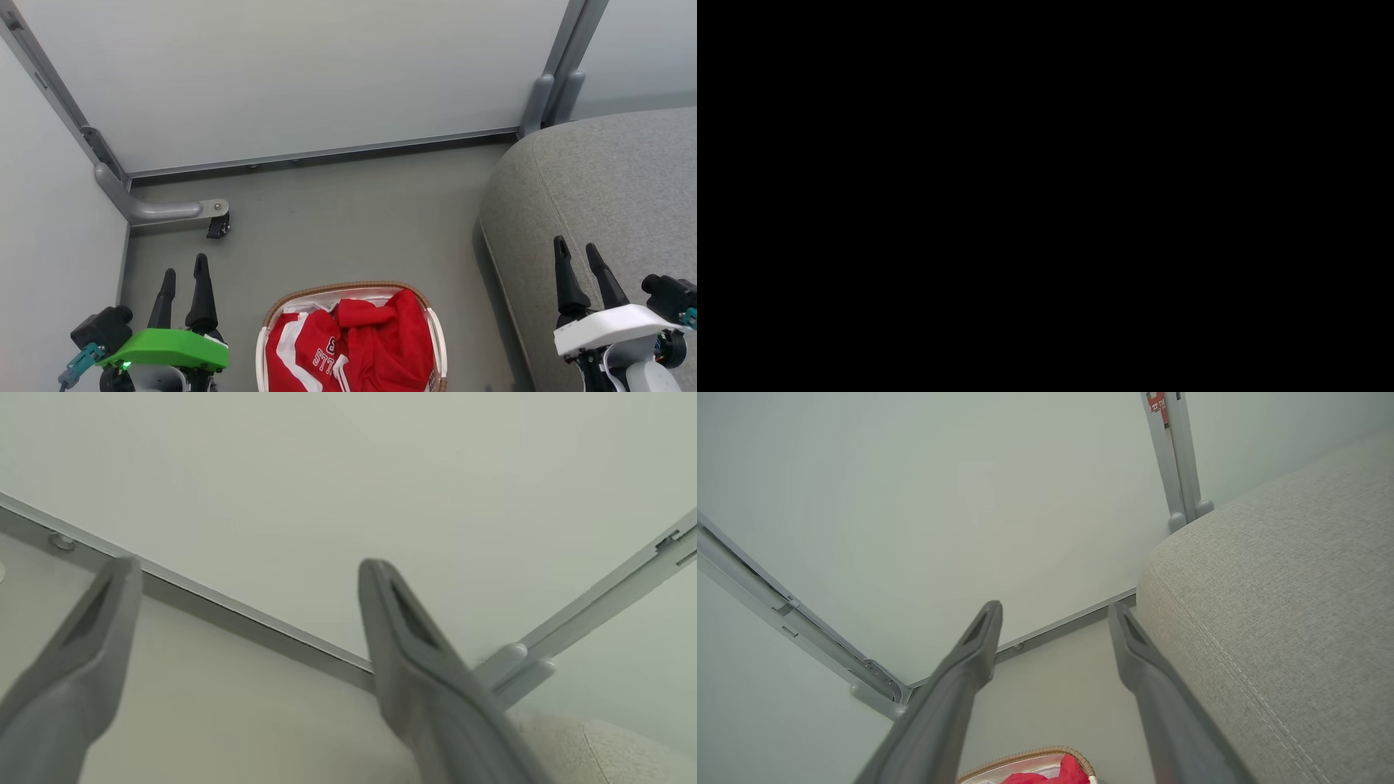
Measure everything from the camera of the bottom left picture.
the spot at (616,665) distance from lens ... 987 millimeters.
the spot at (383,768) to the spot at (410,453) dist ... 493 millimeters.
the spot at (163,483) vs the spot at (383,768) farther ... The spot at (383,768).
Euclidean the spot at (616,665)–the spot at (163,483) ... 780 millimeters.
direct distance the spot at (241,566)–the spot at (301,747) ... 273 millimeters.
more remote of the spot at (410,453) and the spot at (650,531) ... The spot at (650,531).
